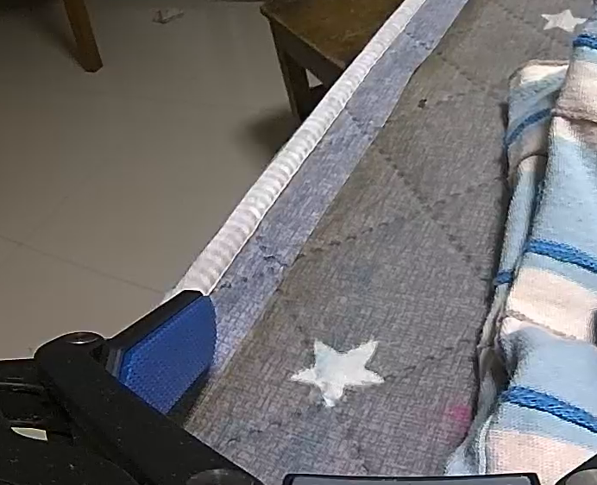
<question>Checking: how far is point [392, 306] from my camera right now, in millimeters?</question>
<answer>182 millimeters</answer>
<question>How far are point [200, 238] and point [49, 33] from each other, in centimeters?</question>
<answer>150.7 centimeters</answer>
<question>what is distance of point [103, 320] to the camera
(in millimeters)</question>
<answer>1168 millimeters</answer>
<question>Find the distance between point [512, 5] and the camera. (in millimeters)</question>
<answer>305 millimeters</answer>
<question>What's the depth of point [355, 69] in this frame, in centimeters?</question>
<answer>27.8 centimeters</answer>
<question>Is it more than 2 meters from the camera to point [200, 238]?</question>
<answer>Nope</answer>
